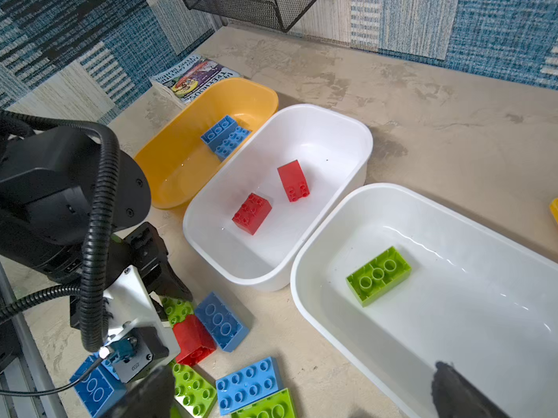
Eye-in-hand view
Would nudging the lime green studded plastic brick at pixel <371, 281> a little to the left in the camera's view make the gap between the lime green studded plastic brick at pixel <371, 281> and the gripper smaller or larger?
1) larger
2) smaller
2
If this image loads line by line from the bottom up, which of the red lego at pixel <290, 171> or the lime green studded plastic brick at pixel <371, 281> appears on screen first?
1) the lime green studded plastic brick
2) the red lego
1
